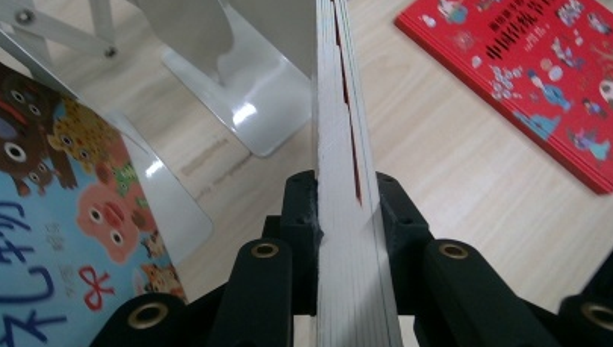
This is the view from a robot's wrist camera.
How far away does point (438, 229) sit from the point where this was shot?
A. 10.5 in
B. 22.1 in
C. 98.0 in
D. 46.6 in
A
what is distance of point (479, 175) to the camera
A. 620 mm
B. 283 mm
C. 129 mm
B
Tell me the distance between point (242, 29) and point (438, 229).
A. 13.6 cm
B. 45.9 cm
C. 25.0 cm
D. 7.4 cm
C
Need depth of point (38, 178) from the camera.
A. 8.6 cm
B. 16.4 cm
B
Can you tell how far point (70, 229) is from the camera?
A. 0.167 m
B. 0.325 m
A
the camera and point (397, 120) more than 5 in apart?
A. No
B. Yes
B
